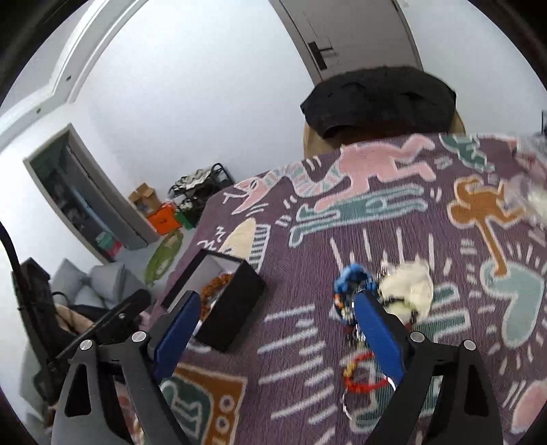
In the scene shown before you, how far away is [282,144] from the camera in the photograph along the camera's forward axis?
1644mm

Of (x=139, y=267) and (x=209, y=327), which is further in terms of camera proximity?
(x=139, y=267)

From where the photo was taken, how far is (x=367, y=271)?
0.723 feet

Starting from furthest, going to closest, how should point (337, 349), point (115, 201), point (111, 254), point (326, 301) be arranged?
point (111, 254) → point (115, 201) → point (326, 301) → point (337, 349)

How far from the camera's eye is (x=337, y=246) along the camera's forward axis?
283 millimetres

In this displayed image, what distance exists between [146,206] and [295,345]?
2.611 meters

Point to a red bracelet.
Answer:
(362, 380)

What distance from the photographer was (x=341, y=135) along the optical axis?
53.1cm

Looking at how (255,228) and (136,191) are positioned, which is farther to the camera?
(136,191)

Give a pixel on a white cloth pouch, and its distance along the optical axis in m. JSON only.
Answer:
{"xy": [410, 288], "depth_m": 0.181}

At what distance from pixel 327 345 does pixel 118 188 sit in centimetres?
285.4

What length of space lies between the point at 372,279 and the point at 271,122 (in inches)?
63.54

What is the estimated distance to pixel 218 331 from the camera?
0.744 feet

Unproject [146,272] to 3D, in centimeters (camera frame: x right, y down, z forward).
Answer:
(-151.0, 42.6, 207.7)

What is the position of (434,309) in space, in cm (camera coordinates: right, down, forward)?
(16.4, 7.6, 16.4)

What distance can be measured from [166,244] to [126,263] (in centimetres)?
100.1

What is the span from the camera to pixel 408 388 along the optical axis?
4.2 centimetres

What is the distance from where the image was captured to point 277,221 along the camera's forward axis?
1.252ft

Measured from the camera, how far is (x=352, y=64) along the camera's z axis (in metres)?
1.057
